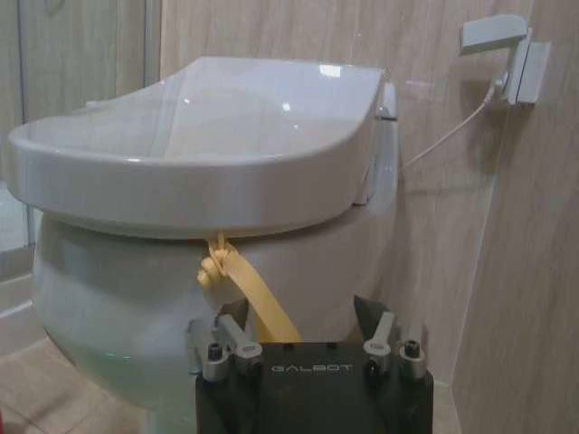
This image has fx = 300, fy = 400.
(1) Which is farther away in this picture, the spot at (448, 372) or the toilet bowl at (118, 306)?
Solution: The spot at (448, 372).
(2) Please verify whether the lens is less than 49 cm from the yellow strap at (242, 286). Reply YES or NO.
Solution: YES.
(3) Depth to the spot at (216, 216), please. Report lengths in cm.
Solution: 20 cm.
(4) need distance the yellow strap at (242, 286) to the spot at (113, 226)
Report lengths in cm.
Solution: 9 cm.
